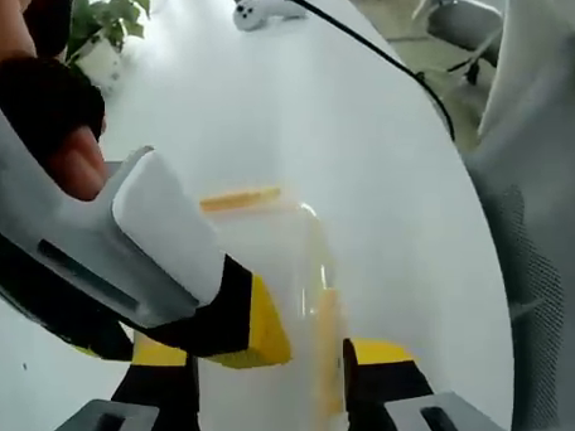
[request] Could you estimate how far the surface at (331,132) is from the camera?
[reply] 10.0 in
[request] Which is further into the scene, the surface at (435,361) or the surface at (418,44)?
[reply] the surface at (418,44)
[request] Along the viewing direction, how far away is the surface at (319,105)?
[reply] 10.7 in
[request] In this image, is the surface at (317,261) over 10 in away from the camera? Yes or no?
[reply] no
[request] Depth reading at the surface at (155,59)?
[reply] 17.2 in
[request] Guess how far the surface at (389,293) is from the lens.
[reply] 7.1 in
